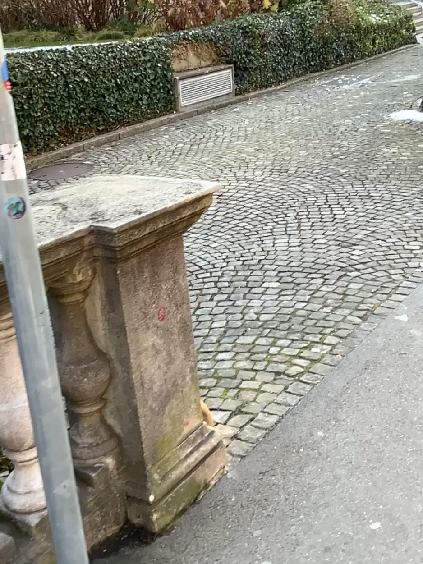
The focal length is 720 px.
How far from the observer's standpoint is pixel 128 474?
2.35 m

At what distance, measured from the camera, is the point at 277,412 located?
3.03 m

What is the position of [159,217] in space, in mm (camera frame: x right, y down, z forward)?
(-150, -188, 2062)

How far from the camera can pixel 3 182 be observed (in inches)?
56.8

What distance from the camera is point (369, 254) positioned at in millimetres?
4756

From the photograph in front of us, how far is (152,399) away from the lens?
234cm

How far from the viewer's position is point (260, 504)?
96.6 inches

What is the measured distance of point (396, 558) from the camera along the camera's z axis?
2207 mm

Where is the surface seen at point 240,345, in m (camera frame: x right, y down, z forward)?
(0.15, 0.32, 3.70)

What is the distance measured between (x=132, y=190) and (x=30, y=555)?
1.06 meters

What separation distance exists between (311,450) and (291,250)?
239 centimetres

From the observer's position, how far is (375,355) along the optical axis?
3.45 metres

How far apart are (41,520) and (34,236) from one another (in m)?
0.83

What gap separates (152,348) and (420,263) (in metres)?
2.73

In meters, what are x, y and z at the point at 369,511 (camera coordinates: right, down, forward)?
(0.51, 0.75, 2.40)

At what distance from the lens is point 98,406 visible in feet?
7.23
